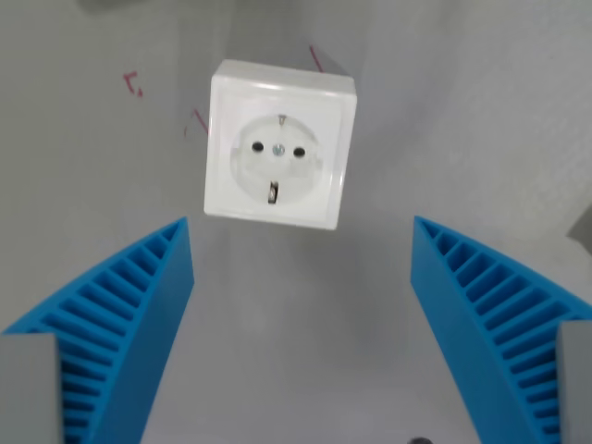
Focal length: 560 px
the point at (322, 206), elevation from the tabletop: 4.8 cm.
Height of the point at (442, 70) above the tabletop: 0.0 cm.
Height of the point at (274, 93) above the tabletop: 4.8 cm.
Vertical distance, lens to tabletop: 28.3 cm.
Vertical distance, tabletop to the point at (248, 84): 4.9 cm.
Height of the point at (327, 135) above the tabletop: 4.8 cm.
